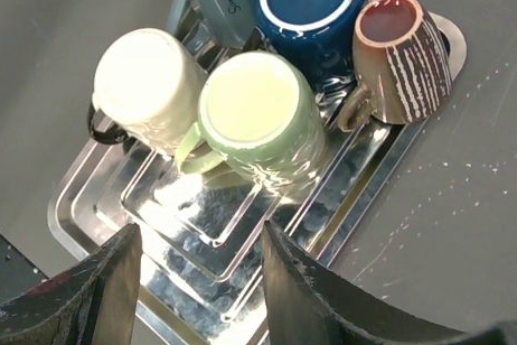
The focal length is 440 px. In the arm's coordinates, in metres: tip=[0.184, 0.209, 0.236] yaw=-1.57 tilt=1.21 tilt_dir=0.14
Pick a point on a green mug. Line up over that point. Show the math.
Green mug: pixel (261, 124)
Where the gripper would land: (299, 281)
Offset right in the picture ≈ -0.007 m
Offset up in the picture ≈ 0.097 m
Picture right, in the arm's axes = (cos(yaw), sin(yaw)) = (cos(-1.57), sin(-1.57)) = (0.001, -1.000)
Picture up, in the arm's axes = (-sin(yaw), cos(yaw)) = (1.000, 0.001)
Move = offset right × picture right + offset up × picture up = -0.007 × (0.001, -1.000) + 0.097 × (1.000, 0.001) = (0.097, 0.007) m
Goal = tip + move = (0.184, 0.209) + (0.097, 0.007) = (0.281, 0.216) m
Length of the move = √(0.097² + 0.007²) = 0.097 m
Lined up to begin with (within 0.02 m)? 0.097 ≥ 0.02, so no
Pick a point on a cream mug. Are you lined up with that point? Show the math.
Cream mug: pixel (149, 81)
Where the gripper would land: (299, 281)
Offset right in the picture ≈ -0.095 m
Offset up in the picture ≈ 0.147 m
Picture right, in the arm's axes = (cos(yaw), sin(yaw)) = (cos(-1.57), sin(-1.57)) = (0.001, -1.000)
Picture up, in the arm's axes = (-sin(yaw), cos(yaw)) = (1.000, 0.001)
Move = offset right × picture right + offset up × picture up = -0.095 × (0.001, -1.000) + 0.147 × (1.000, 0.001) = (0.147, 0.095) m
Goal = tip + move = (0.184, 0.209) + (0.147, 0.095) = (0.331, 0.304) m
Length of the move = √(0.147² + 0.095²) = 0.175 m
Lined up (within 0.02 m)? 0.175 ≥ 0.02, so no
